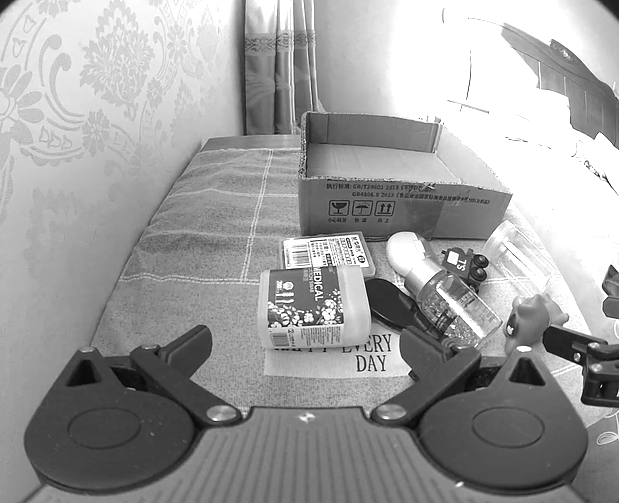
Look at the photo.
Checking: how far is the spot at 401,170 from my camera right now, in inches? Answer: Approx. 16.5 inches
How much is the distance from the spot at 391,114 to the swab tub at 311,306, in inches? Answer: Approx. 60.3 inches
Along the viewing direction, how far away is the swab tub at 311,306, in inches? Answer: Approx. 8.3 inches
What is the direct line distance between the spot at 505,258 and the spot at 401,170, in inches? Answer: Approx. 8.3 inches
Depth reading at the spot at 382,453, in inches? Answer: Approx. 1.8 inches
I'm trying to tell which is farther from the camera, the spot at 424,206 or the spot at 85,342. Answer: The spot at 424,206
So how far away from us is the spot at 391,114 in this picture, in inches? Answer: Approx. 55.2 inches
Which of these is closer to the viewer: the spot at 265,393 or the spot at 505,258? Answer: The spot at 265,393
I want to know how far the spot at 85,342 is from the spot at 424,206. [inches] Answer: Approx. 14.7 inches
